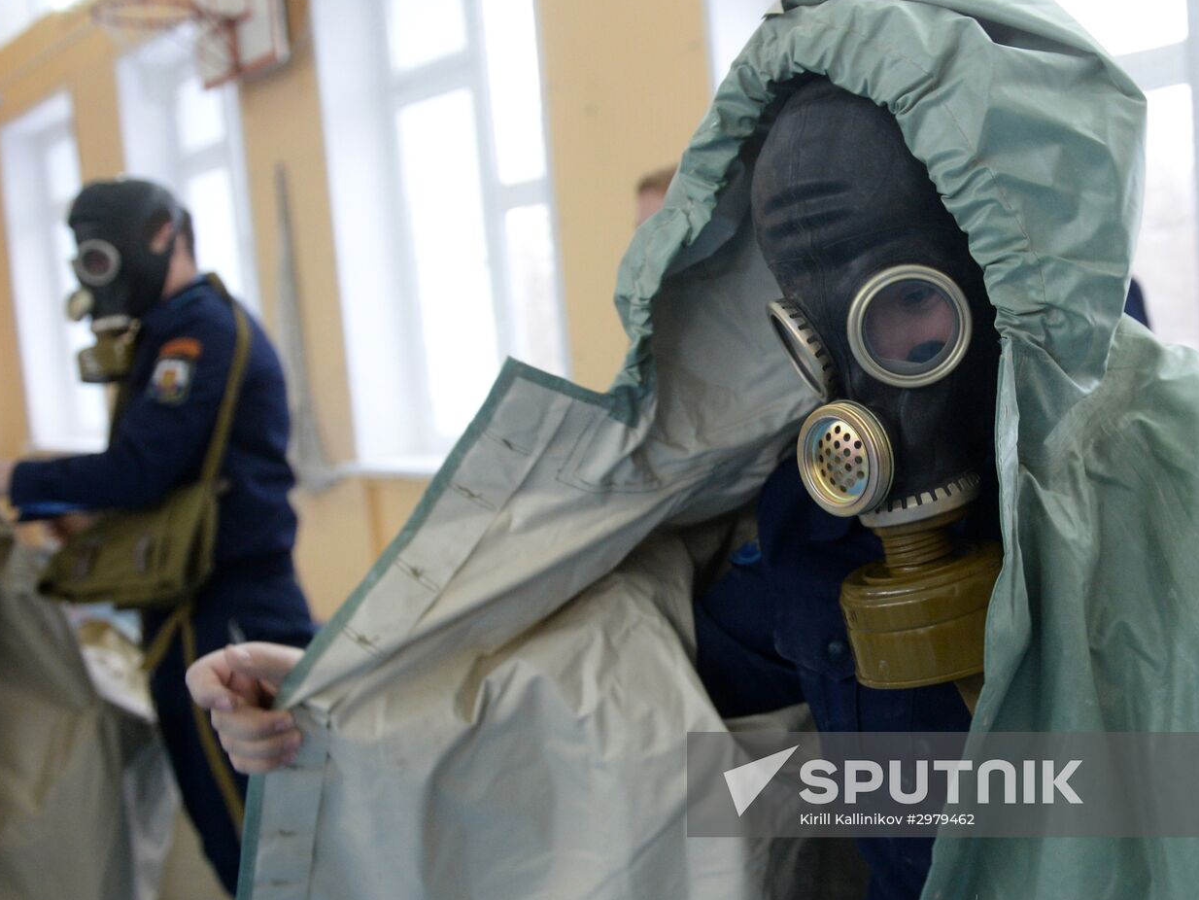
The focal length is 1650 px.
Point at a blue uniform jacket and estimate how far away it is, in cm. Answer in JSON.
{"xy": [186, 434], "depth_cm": 300.8}
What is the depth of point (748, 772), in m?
2.243
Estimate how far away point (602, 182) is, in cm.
392.1
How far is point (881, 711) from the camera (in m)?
2.143
